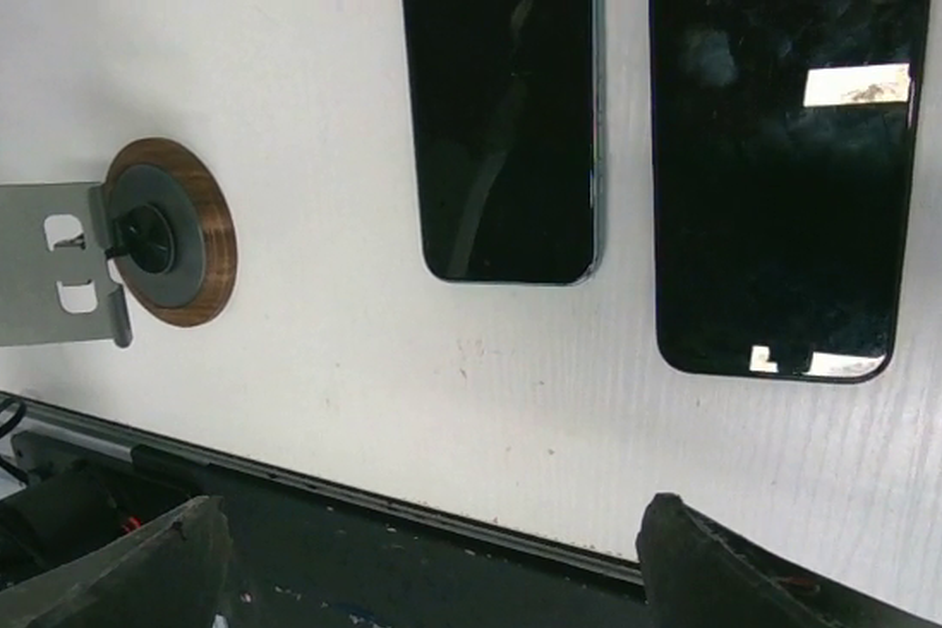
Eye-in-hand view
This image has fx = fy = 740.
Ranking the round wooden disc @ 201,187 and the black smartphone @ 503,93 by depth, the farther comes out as the round wooden disc.
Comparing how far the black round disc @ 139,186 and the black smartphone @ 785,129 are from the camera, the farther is the black round disc.
